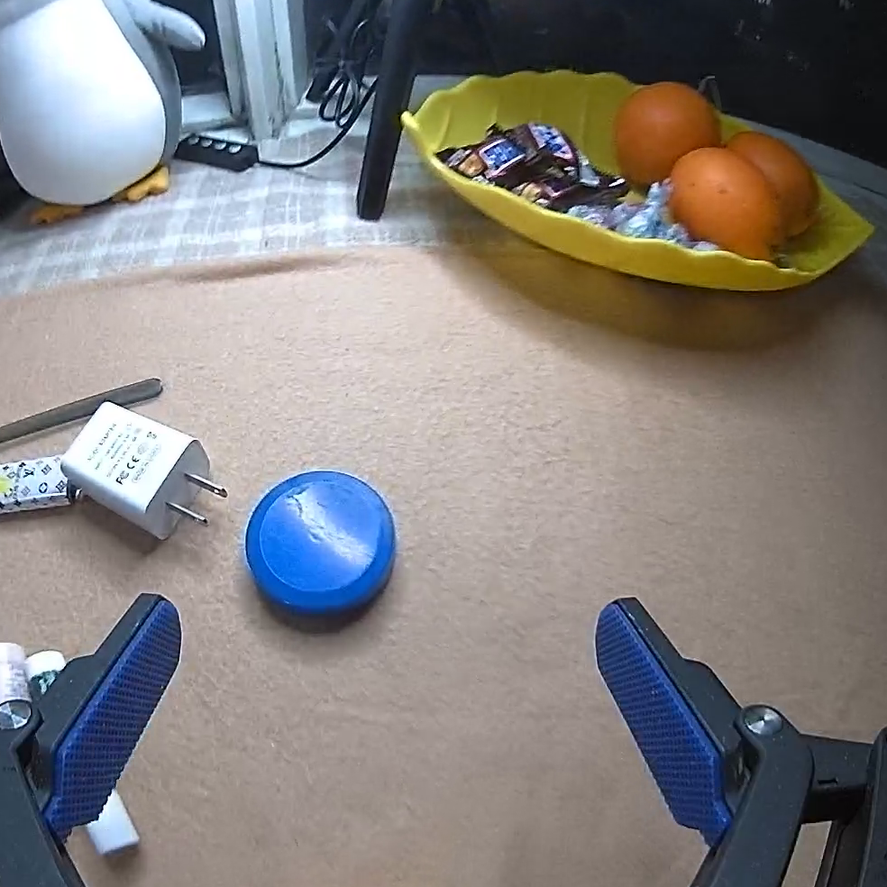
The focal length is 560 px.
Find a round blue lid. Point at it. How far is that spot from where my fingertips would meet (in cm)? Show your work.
Where the fingertips would meet: pixel (390, 600), depth: about 12.9 cm
Round blue lid: pixel (321, 543), depth: about 17.9 cm
Ahead = object depth - fingertip depth = 17.9 - 12.9 = 5.0 cm
Right of the fingertips: about -2.2 cm
Down from the fingertips: about -0.5 cm
Total distance = sqrt(ahead^2 + right^2 + down^2) = sqrt(5.0^2 + (-2.2)^2 + (-0.5)^2) = 5.5 cm
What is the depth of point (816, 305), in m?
0.27
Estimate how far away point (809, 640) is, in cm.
16.6
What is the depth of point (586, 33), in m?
0.34
